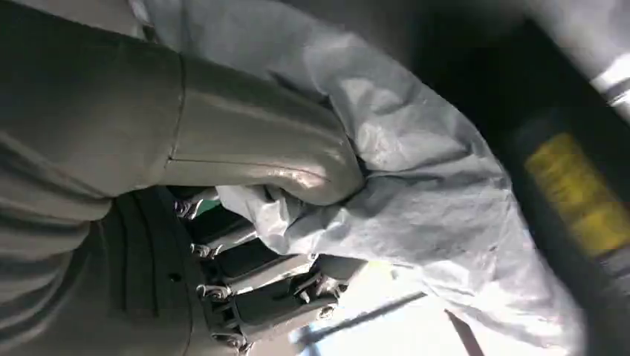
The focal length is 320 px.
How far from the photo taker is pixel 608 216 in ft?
0.831

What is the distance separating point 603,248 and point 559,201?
0.046m

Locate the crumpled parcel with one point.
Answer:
(416, 178)

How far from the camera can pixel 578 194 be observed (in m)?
0.267

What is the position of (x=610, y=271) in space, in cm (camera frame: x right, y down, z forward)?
(23.1, 7.2, 24.9)

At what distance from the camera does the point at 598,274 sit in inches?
9.96

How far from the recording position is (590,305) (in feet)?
0.830

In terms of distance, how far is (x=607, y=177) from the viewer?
25.9 cm

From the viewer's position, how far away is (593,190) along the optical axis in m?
0.262

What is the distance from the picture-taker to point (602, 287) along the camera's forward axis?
0.822ft

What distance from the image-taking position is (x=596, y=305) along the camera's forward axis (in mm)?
251

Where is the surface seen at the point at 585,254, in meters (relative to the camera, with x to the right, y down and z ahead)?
(0.219, 0.061, 0.258)
